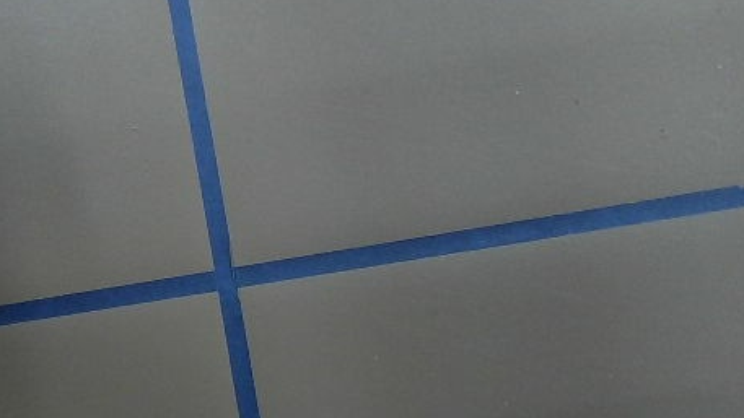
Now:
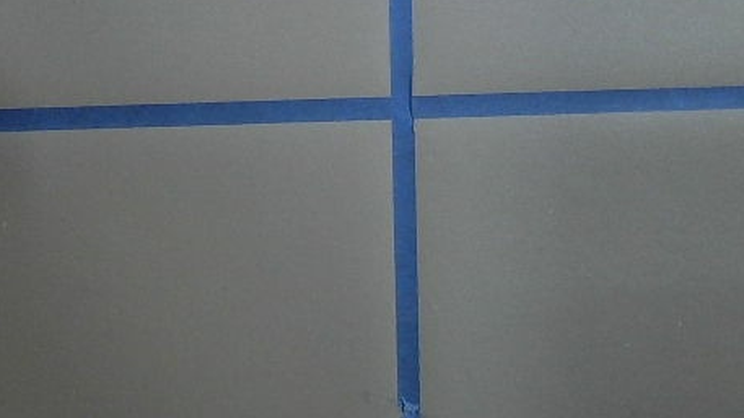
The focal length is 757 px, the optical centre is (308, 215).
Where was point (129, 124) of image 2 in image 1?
out of view
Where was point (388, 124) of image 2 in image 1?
[215, 295]
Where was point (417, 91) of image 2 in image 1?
[236, 263]
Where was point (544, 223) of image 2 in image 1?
[371, 370]
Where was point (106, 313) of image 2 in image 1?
out of view
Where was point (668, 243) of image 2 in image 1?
[493, 375]
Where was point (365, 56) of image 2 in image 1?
[186, 237]
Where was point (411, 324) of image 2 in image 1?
out of view
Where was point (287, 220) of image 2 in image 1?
[139, 393]
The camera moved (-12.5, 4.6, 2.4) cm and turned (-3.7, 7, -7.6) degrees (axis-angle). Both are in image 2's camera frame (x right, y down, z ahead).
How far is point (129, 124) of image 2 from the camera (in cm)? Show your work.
Same point in image 1: out of view, so can't triangulate
Estimated depth ≈ 32.8 cm
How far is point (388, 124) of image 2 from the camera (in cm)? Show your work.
Same point in image 1: (215, 295)
Lens distortion: small
Corrected for the turn = (215, 295) rotated by (3.7, -7, 7.6) degrees = (113, 228)
Parallax in x = 113 - 388 = -275 px
Pixels from centre = 113 - 308 = -195 px
Depth = (focal length × move right - pixels from centre × move ahead) / parallax = (757 × (-12.5) - (-195) × 2.4) / (-275) = (-9462.5 - (-468)) / (-275) = -8994.5 / (-275) = 32.7 cm
